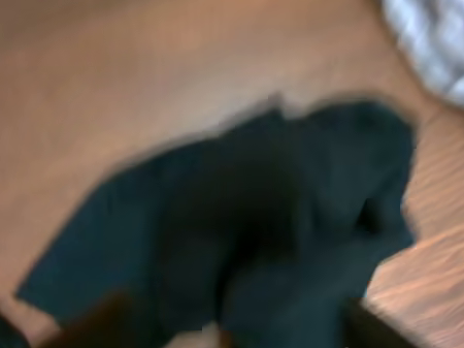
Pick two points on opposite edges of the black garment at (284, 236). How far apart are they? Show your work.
Actual size ≈ 36.5 cm
Edges: (59, 236), (410, 236)
Size in pixels = 410 - 59 = 351 px
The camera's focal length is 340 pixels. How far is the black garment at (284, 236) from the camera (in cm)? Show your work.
Distance = focal length · actual size / size in pixels = 340 · 36.5 / 351 = 35.4 cm
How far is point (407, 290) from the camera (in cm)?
34.9
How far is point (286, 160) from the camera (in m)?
0.346
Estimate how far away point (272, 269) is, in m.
0.332
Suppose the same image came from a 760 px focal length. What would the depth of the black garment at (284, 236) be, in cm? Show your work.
Distance = focal length · actual size / size in pixels = 760 · 36.5 / 351 = 79.0 cm
